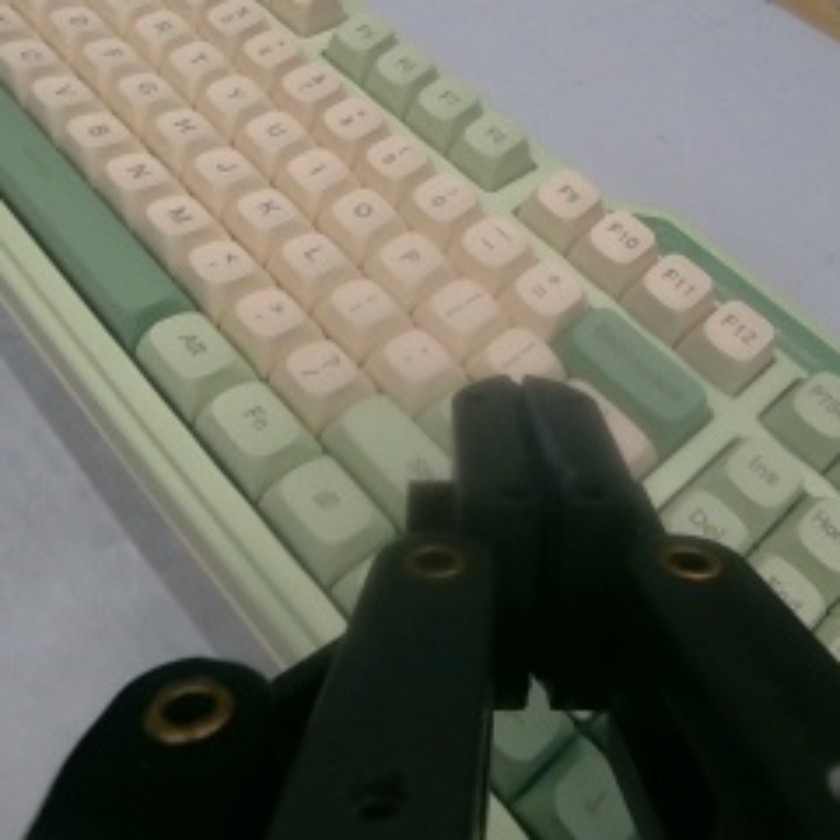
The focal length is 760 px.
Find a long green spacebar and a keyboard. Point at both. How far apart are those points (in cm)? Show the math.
Long green spacebar: at (96, 253), depth ≈ 17.4 cm
Keyboard: at (281, 239), depth ≈ 18.6 cm
Gap in the image plane ≈ 4.0 cm
Depth gap = 18.6 - 17.4 = 1.2 cm
Distance = √(gap in the image plane² + depth gap²) = √(4.0² + 1.2²) = 4.2 cm
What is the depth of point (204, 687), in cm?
6.0
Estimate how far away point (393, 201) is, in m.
0.198
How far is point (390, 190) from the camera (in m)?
0.199
